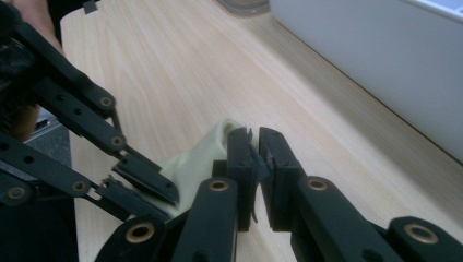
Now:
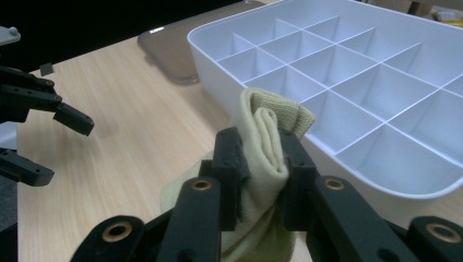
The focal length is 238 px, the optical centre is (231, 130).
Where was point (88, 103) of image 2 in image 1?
[137, 39]
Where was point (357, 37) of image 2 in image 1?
out of view
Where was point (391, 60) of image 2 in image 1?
out of view
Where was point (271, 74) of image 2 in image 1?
out of view
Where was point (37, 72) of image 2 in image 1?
[81, 11]
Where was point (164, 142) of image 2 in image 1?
[229, 81]
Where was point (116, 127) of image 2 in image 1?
[170, 64]
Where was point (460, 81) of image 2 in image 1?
out of view
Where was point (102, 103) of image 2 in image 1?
[151, 39]
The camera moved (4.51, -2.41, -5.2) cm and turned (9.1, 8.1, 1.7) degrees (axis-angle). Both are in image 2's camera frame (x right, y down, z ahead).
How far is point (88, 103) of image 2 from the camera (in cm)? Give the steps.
In image 1: (137, 39)
Lens distortion: small
With the camera's turn undone = (137, 39) rotated by (-9.1, -8.1, -1.7) degrees = (99, 79)
Disparity in y = 79 − 103 = -24 px
Pixels from centre = 79 − 130 = -51 px
Depth = (focal length × move down − pixels from centre × move ahead) ÷ disparity = (238 × (-2.41) − (-51) × (-5.2)) ÷ (-24) = (-573.58 − 265.2) ÷ (-24) = -838.78 ÷ (-24) = 34.9 cm
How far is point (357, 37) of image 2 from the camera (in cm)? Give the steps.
In image 1: out of view, so can't triangulate
Depth by eye ≈ 31.4 cm
